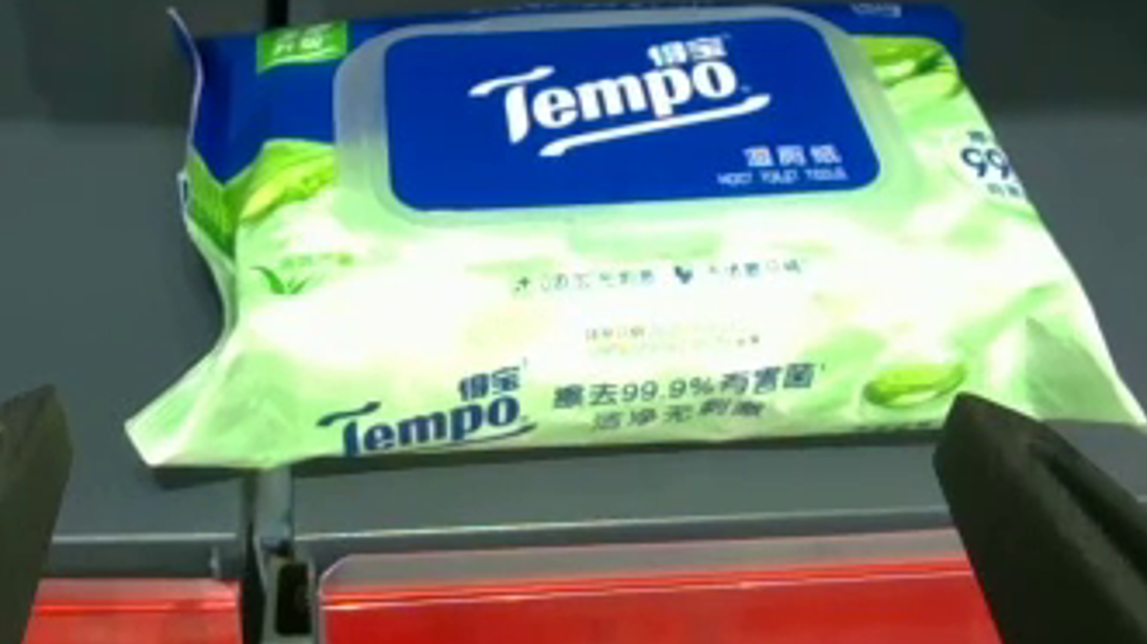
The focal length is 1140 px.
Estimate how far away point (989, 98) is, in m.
0.318
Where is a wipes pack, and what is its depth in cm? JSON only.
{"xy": [580, 226], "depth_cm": 21.8}
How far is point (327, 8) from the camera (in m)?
0.332
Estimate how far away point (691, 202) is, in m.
0.219
